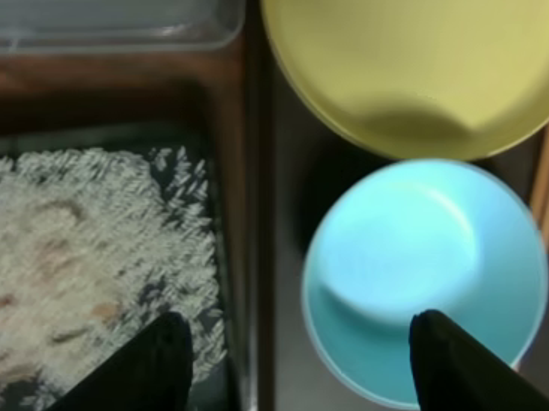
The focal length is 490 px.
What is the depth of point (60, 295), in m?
0.254
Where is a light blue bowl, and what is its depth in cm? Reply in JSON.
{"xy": [428, 244], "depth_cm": 27.4}
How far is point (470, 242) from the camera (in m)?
0.275
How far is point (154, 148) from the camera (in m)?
0.261
